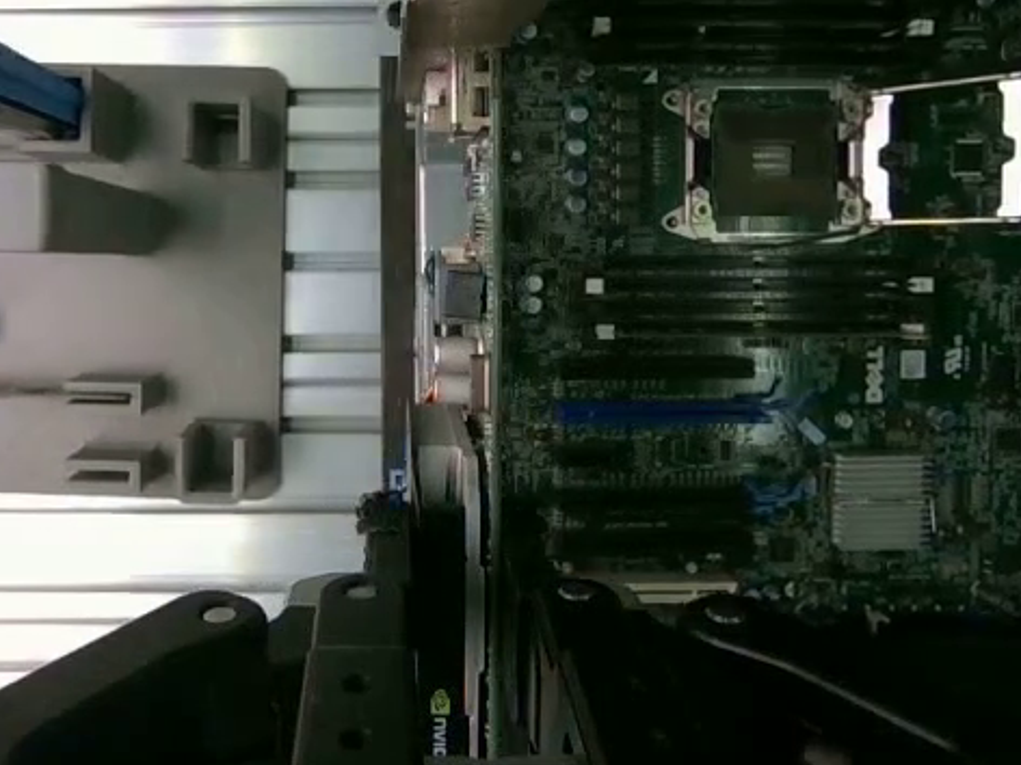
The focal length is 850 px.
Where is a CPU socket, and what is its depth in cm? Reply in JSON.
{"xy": [775, 148], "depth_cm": 38.9}
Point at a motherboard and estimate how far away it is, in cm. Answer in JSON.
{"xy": [784, 219], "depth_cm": 39.0}
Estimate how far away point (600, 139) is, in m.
0.390
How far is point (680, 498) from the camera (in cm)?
39.5
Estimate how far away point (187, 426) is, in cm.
39.1
